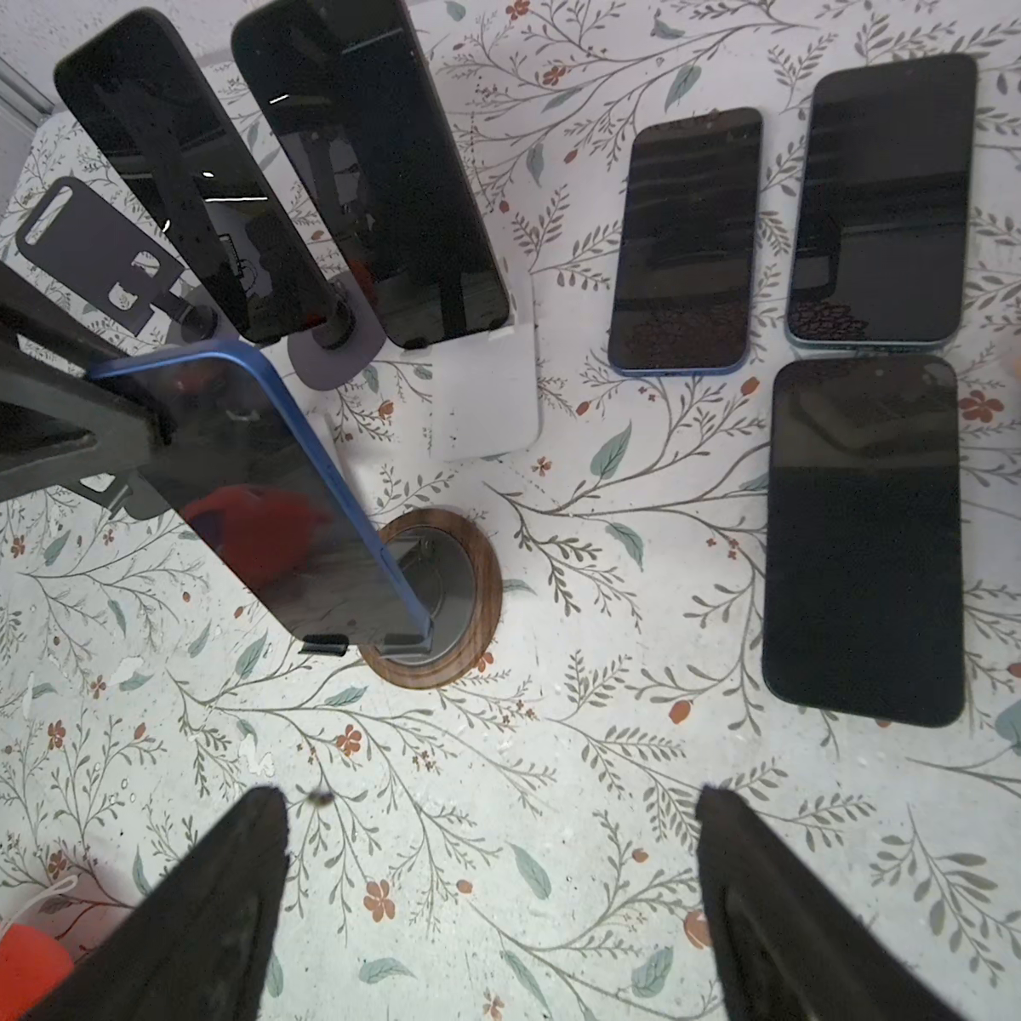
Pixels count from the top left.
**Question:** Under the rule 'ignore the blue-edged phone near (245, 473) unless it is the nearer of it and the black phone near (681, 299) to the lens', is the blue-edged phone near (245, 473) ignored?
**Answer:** no

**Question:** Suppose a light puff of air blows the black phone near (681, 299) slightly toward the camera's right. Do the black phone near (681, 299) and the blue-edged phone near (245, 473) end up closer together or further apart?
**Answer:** further apart

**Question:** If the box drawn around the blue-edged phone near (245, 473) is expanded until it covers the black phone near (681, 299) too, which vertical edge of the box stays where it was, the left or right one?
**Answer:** left

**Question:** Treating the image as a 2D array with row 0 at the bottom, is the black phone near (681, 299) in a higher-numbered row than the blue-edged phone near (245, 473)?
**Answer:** yes

